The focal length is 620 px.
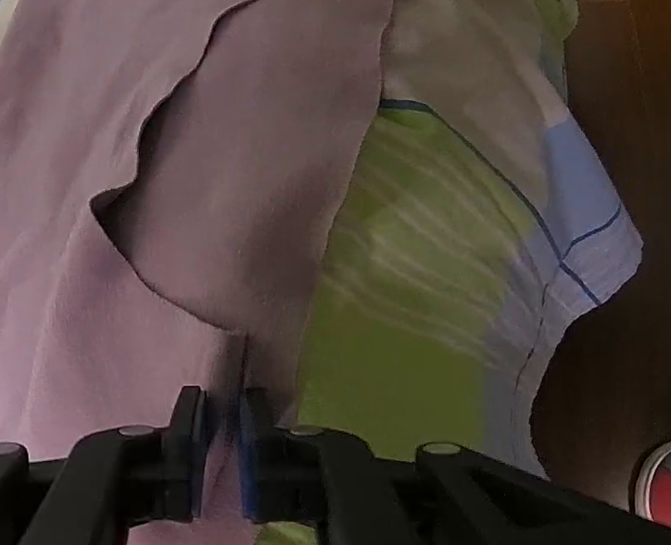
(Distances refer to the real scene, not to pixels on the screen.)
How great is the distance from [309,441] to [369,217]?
0.275ft

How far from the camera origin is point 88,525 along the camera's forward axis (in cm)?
6.9

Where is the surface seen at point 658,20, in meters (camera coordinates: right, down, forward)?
(0.469, -0.343, 0.741)

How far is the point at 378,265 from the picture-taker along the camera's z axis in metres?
0.173

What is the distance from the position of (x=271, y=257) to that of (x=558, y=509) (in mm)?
108

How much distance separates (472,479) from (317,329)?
3.30 inches

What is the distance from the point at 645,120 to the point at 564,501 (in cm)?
76.6

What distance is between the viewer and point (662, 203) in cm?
67.4

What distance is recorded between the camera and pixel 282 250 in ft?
0.547

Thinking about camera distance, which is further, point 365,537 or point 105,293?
point 105,293

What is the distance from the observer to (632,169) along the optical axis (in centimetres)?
70.1

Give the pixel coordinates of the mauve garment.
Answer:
[90, 181]

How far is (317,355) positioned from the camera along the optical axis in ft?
0.539

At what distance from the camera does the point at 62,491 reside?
0.250ft

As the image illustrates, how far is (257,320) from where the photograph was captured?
0.161 metres

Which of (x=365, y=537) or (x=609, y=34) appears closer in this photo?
(x=365, y=537)

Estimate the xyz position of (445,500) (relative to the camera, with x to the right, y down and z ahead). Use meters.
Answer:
(0.016, 0.032, 0.083)

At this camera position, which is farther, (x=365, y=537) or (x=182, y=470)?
(x=182, y=470)
